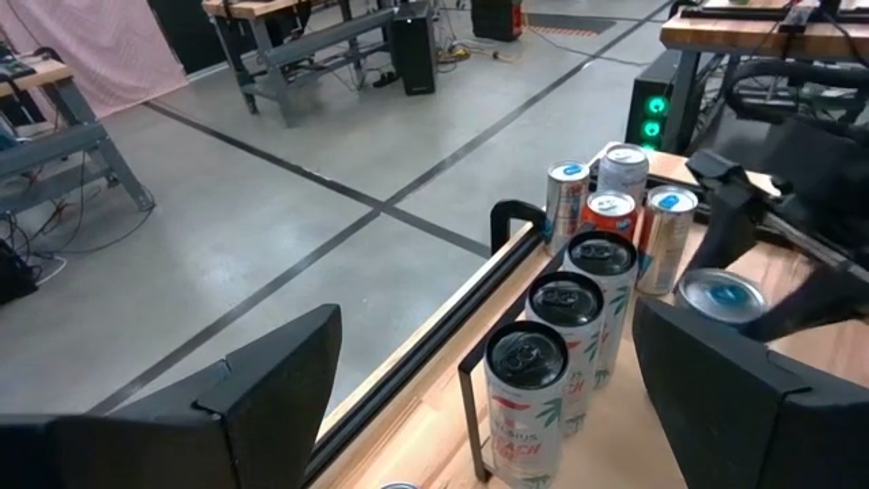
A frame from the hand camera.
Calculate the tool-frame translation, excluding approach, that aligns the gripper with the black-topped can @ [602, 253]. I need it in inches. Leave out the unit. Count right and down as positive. (+4.8, +2.8)
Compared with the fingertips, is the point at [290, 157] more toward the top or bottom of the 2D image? top
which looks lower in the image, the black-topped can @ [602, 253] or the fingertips the fingertips
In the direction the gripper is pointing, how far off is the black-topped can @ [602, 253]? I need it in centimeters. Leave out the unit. 23.8
